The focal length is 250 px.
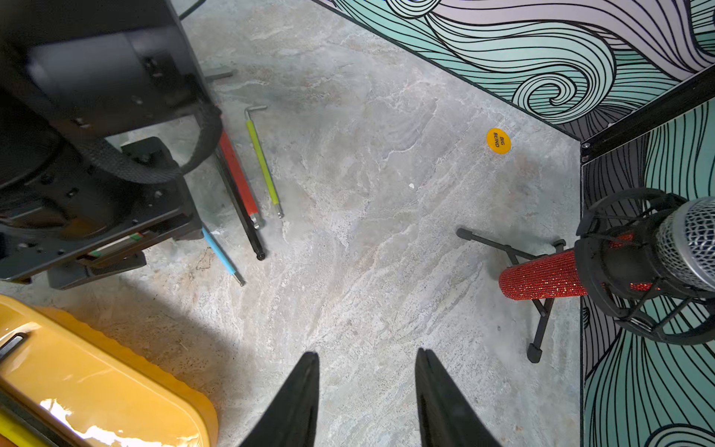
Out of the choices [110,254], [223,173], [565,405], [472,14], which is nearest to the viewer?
[110,254]

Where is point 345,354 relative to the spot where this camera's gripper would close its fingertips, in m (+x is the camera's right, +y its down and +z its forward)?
(-0.020, 0.098, 0.206)

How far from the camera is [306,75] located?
401mm

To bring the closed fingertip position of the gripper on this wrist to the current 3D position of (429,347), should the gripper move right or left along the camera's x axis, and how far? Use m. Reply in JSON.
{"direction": "right", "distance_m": 0.088}

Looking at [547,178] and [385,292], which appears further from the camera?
[547,178]

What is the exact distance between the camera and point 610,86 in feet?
1.48

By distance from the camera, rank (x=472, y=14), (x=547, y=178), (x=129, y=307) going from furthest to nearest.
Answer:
(x=547, y=178), (x=472, y=14), (x=129, y=307)

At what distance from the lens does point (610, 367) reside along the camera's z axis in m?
0.34

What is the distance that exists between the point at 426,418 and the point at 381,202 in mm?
301

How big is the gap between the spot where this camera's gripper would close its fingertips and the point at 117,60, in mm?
156

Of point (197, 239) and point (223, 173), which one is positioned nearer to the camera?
point (197, 239)

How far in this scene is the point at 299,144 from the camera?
1.193 feet

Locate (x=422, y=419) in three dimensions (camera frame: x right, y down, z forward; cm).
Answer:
(2.1, 6.5, 8.8)

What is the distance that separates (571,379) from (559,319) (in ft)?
0.25

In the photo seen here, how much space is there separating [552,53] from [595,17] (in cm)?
6.3

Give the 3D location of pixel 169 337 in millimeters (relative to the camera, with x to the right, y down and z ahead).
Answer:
(-202, 113, 263)

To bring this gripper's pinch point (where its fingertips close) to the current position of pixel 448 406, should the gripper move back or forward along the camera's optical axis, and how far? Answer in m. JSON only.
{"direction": "back", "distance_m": 0.028}

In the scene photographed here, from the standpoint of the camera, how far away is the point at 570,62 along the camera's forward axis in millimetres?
442

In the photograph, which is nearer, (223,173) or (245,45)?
(223,173)

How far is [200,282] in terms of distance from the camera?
0.933ft

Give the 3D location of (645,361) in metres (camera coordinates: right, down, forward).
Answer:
(0.361, 0.167, 0.318)

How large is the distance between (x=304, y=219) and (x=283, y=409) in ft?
0.91

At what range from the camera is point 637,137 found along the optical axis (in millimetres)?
436

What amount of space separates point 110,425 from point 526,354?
0.49m

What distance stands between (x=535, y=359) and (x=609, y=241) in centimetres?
24.4

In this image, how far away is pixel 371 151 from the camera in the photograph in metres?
0.39

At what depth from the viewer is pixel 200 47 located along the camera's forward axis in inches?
14.49
